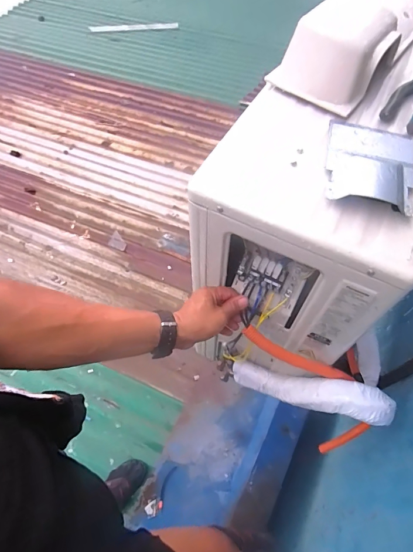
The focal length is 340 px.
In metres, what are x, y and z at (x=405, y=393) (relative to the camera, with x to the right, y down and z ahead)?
(0.457, 0.272, 0.732)

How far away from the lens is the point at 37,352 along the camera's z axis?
39.5cm

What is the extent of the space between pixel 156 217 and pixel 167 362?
89.0 cm

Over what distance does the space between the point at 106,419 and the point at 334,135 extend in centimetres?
132.7

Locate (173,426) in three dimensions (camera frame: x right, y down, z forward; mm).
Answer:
(-128, 607, 1356)

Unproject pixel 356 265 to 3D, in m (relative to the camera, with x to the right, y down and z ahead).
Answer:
(0.171, -0.011, 0.374)

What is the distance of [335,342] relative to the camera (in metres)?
0.537

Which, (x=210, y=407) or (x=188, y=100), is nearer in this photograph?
(x=210, y=407)

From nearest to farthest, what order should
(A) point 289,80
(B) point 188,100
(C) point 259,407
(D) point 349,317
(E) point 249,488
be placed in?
(D) point 349,317 < (A) point 289,80 < (E) point 249,488 < (C) point 259,407 < (B) point 188,100

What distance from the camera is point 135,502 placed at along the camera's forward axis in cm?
119.6

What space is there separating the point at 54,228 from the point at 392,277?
1975mm

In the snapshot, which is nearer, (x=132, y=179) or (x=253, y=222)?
(x=253, y=222)

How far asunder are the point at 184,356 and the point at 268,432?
47.9cm

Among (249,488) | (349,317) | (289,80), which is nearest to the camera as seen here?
(349,317)

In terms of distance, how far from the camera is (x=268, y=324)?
1.923ft

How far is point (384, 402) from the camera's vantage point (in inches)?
22.29

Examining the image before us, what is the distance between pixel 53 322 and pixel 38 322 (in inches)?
0.58

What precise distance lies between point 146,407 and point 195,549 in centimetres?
90.6

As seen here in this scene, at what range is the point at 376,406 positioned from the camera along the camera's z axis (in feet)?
1.833

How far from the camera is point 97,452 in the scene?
131.2cm

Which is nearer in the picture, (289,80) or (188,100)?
(289,80)

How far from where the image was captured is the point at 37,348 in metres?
0.393

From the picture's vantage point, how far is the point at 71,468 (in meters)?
0.494
